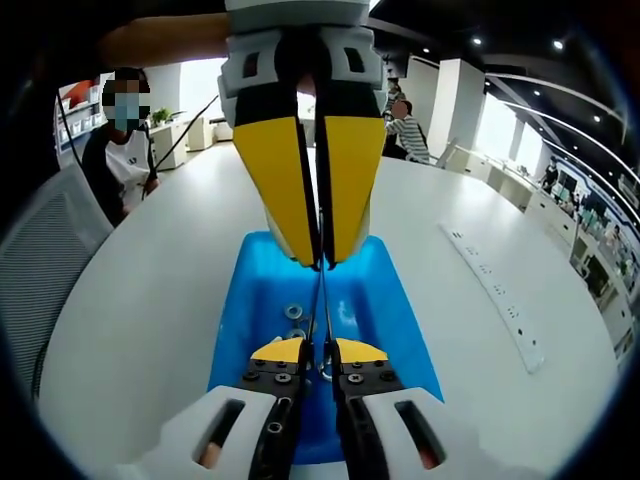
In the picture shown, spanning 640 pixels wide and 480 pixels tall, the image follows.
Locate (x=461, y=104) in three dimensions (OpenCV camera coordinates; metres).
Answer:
(2.571, -2.570, 2.592)

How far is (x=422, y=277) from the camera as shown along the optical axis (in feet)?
0.744

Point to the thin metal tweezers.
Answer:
(327,309)

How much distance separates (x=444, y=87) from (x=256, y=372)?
4621mm

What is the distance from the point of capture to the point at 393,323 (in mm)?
141

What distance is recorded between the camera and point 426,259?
0.254m

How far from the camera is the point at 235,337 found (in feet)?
0.394

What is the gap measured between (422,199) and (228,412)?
47.2cm

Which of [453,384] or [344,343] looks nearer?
[344,343]

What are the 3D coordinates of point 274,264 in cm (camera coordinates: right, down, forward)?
(-4.3, 1.9, 19.1)

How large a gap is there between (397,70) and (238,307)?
1.880m

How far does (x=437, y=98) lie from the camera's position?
2930 mm

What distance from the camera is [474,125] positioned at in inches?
111.81

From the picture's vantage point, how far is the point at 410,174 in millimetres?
559

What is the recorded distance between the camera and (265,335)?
0.154m

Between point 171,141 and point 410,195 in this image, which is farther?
point 171,141

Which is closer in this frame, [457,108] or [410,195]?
[410,195]

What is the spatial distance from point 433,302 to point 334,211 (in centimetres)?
19.2
